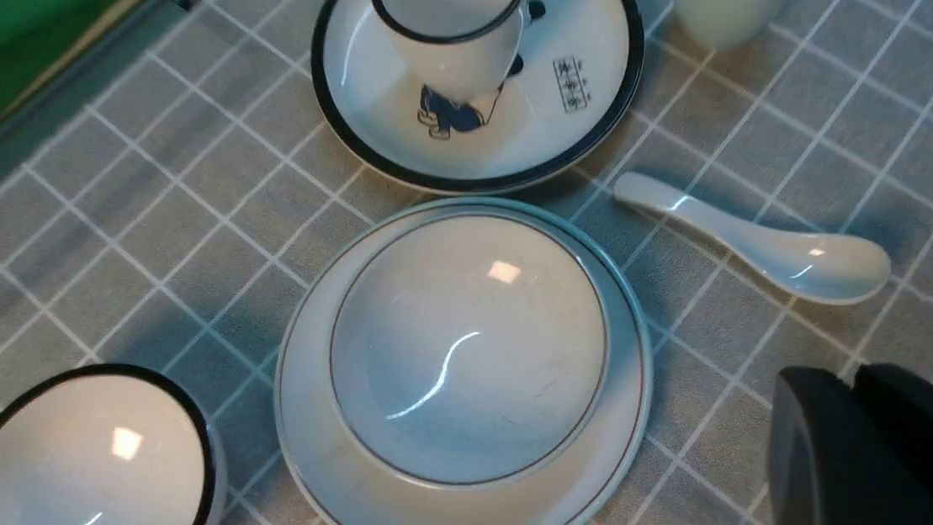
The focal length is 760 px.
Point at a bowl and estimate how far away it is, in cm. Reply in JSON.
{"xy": [469, 342], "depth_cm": 37.5}
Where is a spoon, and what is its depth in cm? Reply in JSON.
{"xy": [828, 267], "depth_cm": 39.1}
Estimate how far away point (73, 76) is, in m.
0.463
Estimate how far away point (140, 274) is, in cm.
41.1
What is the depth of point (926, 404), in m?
0.100
